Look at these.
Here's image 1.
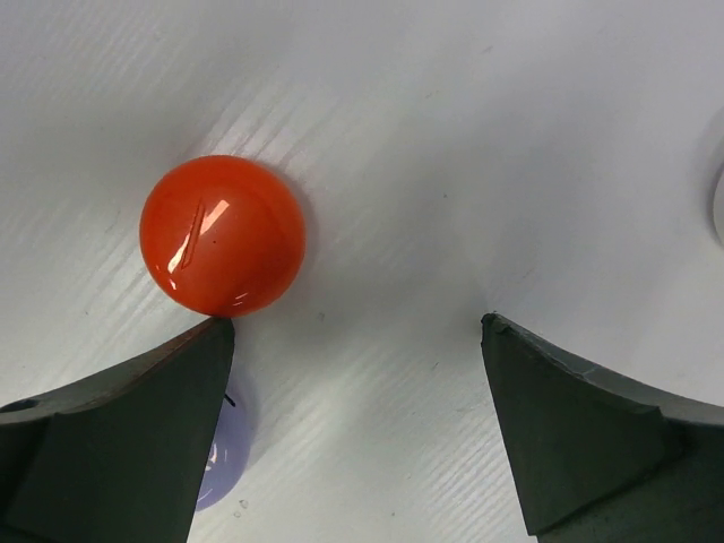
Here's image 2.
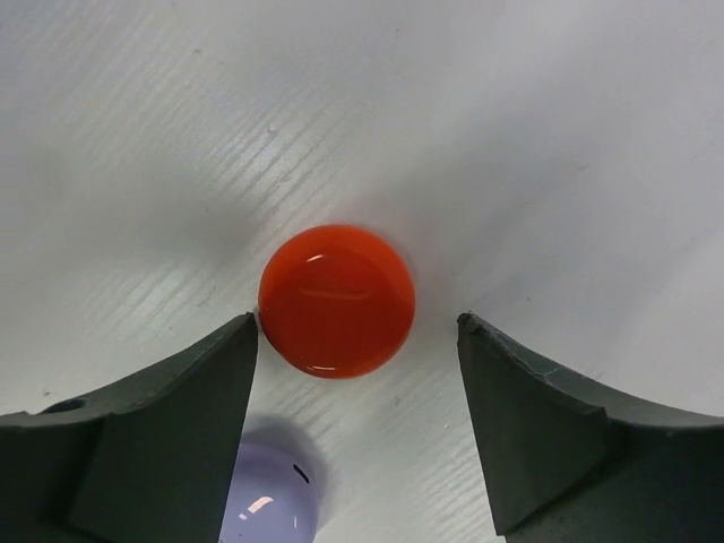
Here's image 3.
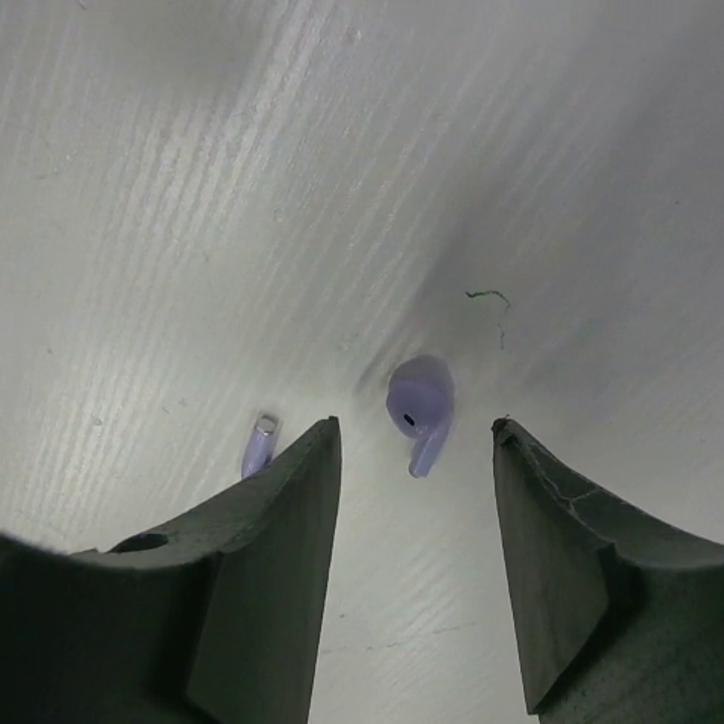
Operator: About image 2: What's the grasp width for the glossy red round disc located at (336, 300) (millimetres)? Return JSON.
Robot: {"answer_mm": 48}
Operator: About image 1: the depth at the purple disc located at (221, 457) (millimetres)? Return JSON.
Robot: {"answer_mm": 141}
